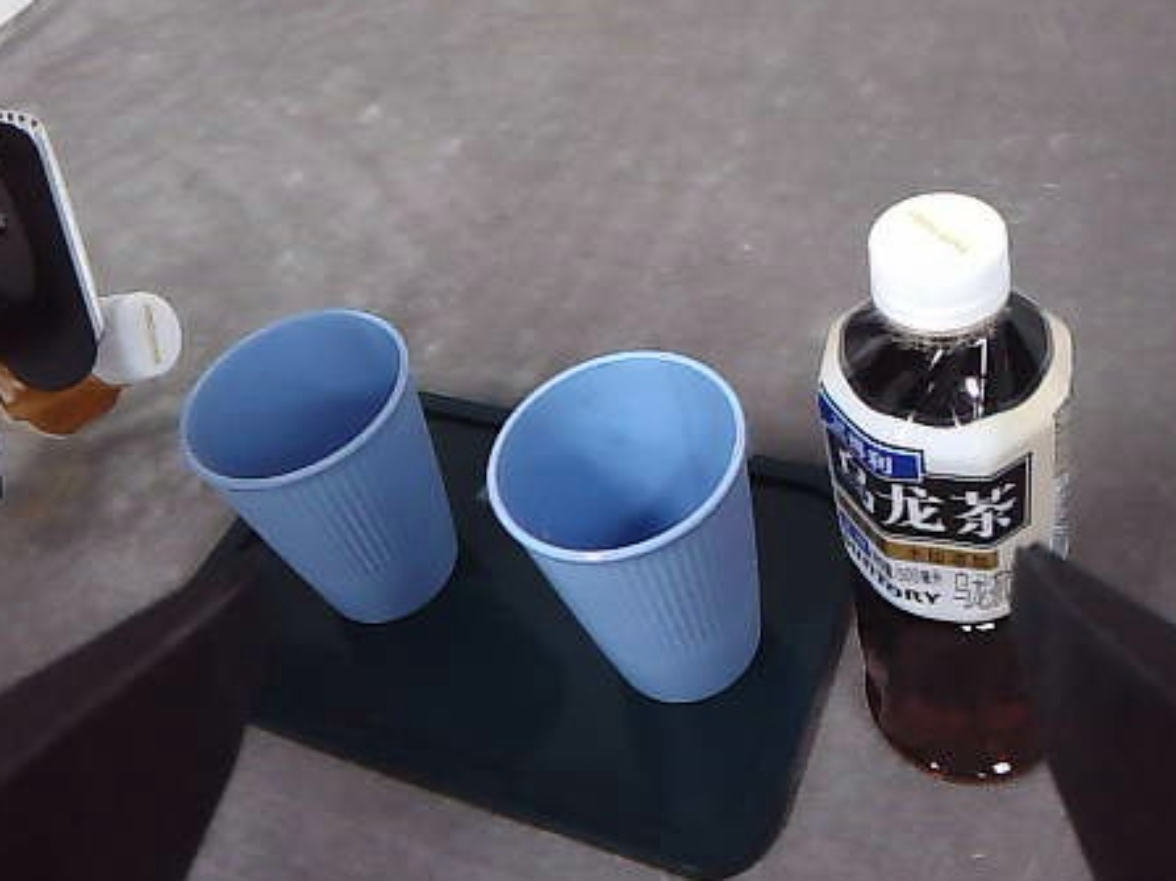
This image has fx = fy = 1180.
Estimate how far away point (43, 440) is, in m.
0.586
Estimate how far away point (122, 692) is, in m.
0.093
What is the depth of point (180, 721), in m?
0.102
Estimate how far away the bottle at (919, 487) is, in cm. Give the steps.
Physical span ~ 5.5 cm
Edge pixels: (835, 487), (1066, 487)
Span in the image = 1066 - 835 = 231 px
Depth = focal length * physical span / span in the image = 1180 * 5.5 / 231 = 28.1 cm
